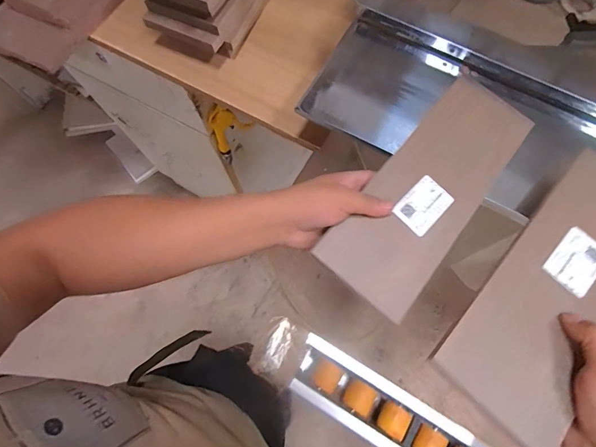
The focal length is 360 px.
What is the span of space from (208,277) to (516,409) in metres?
1.177

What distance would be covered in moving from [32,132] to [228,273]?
97.2 centimetres

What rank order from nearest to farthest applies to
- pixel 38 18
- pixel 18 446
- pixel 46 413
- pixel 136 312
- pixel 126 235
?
pixel 18 446, pixel 46 413, pixel 126 235, pixel 38 18, pixel 136 312

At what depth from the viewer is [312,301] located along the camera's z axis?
1306 mm

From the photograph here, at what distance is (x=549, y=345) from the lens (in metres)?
0.297

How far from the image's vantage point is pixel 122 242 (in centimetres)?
33.7

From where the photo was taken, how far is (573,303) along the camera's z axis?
0.310m

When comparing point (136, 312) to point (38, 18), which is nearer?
point (38, 18)

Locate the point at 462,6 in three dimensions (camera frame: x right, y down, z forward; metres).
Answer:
(0.885, -1.165, 1.799)

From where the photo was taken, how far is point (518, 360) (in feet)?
0.969

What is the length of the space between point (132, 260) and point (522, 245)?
1.181 feet

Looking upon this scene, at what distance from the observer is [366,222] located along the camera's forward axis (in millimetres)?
368

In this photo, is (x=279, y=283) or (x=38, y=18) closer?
(x=38, y=18)

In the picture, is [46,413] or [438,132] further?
[438,132]

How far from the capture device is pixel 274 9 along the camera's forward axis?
2.056 feet

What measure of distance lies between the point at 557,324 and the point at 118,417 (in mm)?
347

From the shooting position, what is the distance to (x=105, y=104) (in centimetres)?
89.2

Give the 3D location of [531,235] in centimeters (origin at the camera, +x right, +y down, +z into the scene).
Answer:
(22.5, 1.1, 33.4)

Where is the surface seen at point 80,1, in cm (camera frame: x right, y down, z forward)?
(-36.0, -37.1, 60.4)

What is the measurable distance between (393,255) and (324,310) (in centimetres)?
97.0

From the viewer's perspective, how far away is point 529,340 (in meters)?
0.299

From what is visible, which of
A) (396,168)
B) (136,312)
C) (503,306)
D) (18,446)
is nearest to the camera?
(18,446)

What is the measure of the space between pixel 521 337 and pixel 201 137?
0.891 metres
